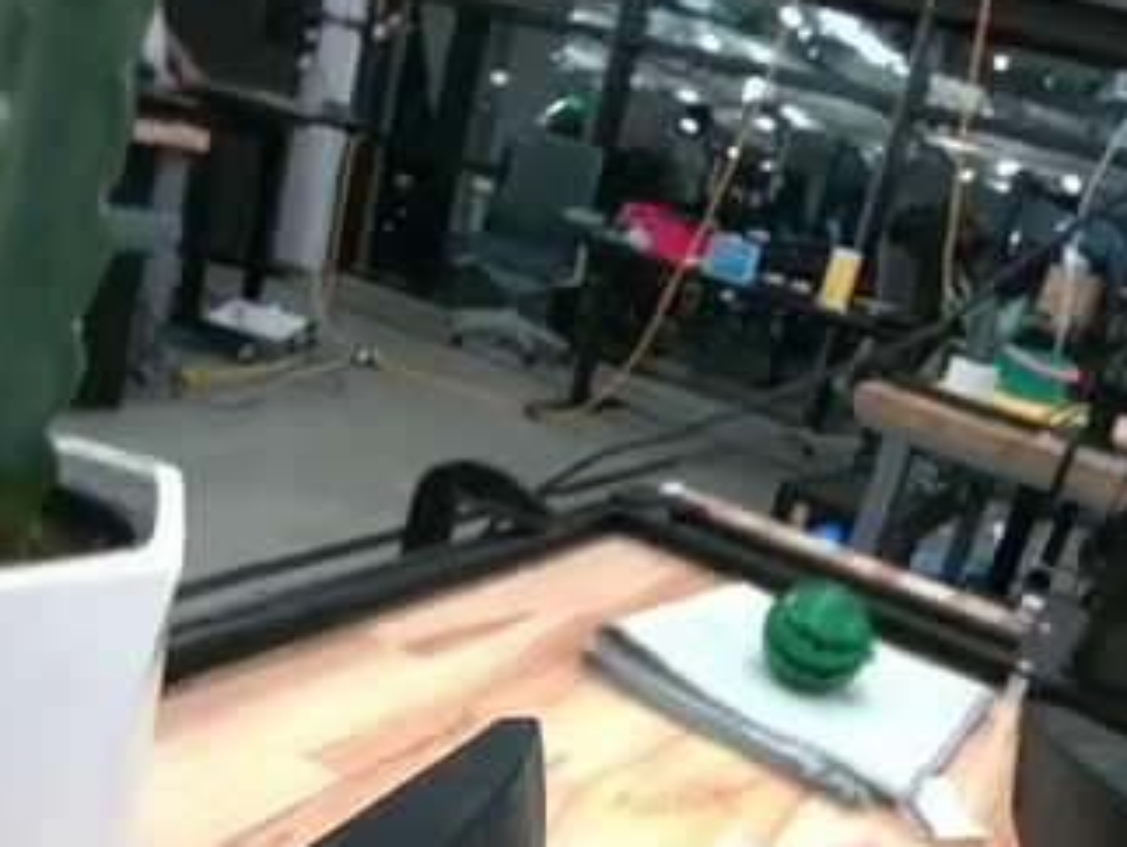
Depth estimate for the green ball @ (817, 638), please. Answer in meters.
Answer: Approximately 0.620m.
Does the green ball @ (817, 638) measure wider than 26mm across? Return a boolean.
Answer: true
